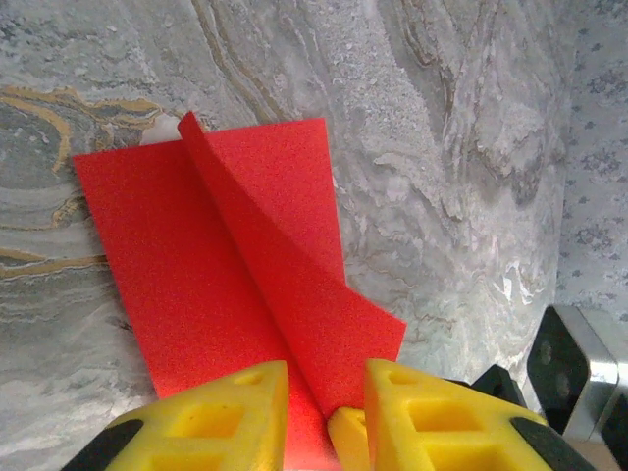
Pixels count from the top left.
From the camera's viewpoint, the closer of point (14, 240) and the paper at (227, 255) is point (14, 240).
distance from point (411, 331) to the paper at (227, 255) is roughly 15.5 cm
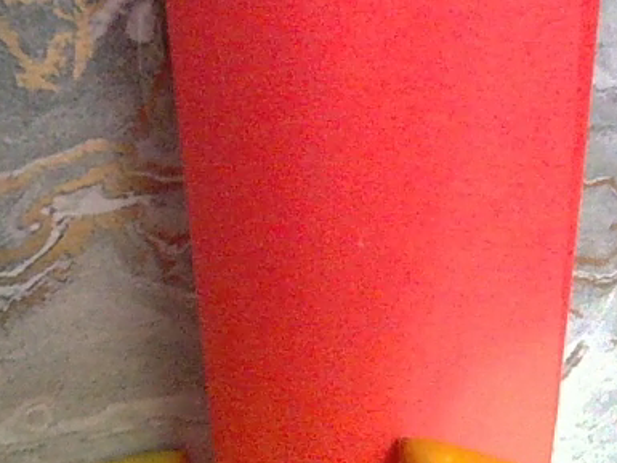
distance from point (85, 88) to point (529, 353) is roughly 8.5 cm
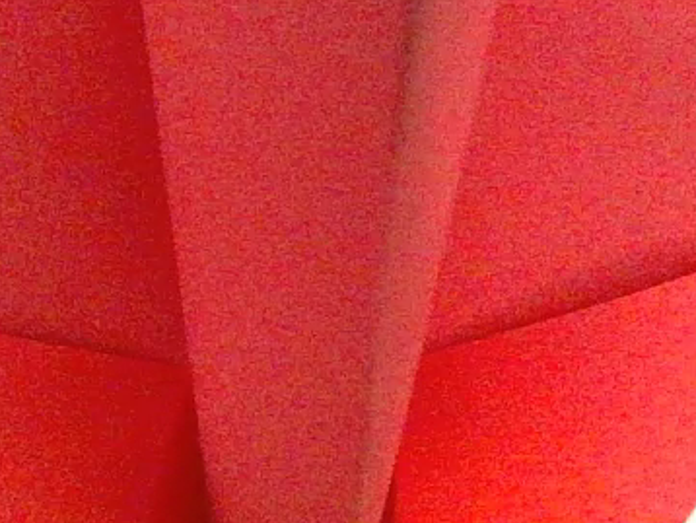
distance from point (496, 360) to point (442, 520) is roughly 1.9 cm
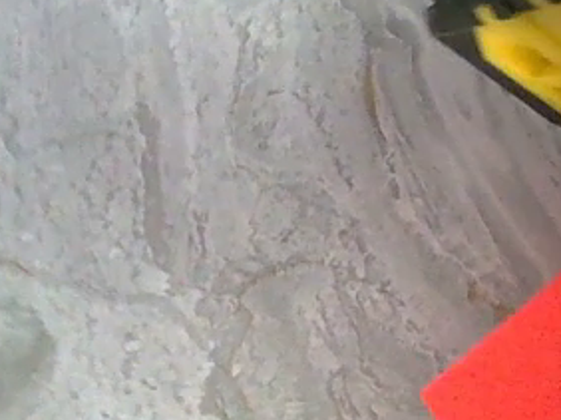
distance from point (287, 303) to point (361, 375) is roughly 2.3 cm
